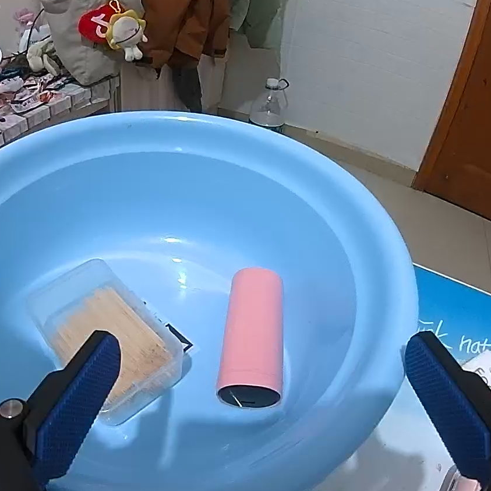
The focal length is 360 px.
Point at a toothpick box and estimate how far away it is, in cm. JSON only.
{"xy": [131, 324], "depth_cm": 19.8}
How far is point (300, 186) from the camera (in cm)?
22.8
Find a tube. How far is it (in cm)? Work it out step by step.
Pixel: (251, 338)
Edges: (224, 337), (282, 338)
Apparent size = √((282 − 224)² + (338 − 337)²) = 58 px
Physical size ≈ 3.3 cm
Depth = focal length × physical size / apparent size = 360 × 3.3 / 58 = 20.5 cm
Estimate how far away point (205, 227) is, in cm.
26.0
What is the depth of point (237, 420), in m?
0.17
